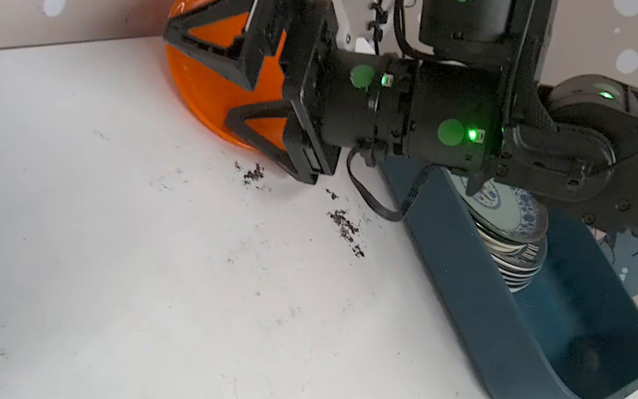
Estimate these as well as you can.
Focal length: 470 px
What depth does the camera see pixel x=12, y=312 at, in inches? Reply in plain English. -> The distance between the lens and pixel x=12, y=312 is 9.2 inches.
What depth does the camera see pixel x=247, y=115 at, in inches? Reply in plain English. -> The distance between the lens and pixel x=247, y=115 is 15.5 inches.
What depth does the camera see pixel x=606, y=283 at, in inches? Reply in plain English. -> The distance between the lens and pixel x=606, y=283 is 20.5 inches.
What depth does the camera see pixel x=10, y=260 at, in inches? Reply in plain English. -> The distance between the lens and pixel x=10, y=260 is 9.7 inches.
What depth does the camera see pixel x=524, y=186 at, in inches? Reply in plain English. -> The distance between the lens and pixel x=524, y=186 is 10.0 inches.
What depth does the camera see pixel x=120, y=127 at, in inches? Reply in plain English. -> The distance between the lens and pixel x=120, y=127 is 13.5 inches.
